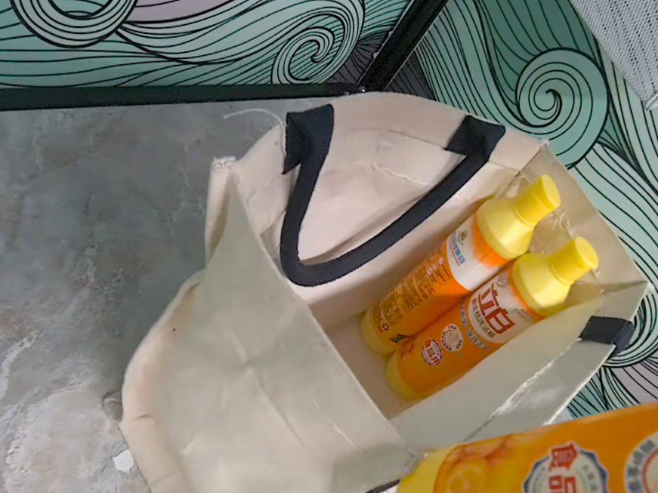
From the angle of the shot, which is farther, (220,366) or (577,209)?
(577,209)

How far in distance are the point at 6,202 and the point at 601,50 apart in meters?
0.68

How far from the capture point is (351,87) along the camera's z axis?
0.86 metres

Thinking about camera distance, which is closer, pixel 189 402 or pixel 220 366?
pixel 220 366

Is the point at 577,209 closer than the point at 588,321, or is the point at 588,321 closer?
the point at 588,321

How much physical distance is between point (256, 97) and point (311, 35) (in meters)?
0.11

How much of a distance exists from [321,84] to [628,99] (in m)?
0.42

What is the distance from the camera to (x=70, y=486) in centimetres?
33.8

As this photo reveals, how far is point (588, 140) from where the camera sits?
0.70 m

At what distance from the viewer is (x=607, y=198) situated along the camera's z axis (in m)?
0.69

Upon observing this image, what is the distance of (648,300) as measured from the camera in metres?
0.67

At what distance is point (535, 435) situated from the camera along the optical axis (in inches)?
5.61

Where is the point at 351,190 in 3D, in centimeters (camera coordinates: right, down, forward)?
(1.7, -3.4, 37.6)

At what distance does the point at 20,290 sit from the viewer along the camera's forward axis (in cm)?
39.9

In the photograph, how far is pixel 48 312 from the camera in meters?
0.40

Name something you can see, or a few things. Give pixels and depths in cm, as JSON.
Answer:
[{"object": "canvas bag", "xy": [256, 384], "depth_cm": 24.1}]

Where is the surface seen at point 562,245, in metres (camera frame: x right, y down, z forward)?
(0.198, 0.002, 0.430)

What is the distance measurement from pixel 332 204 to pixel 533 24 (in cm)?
50.4
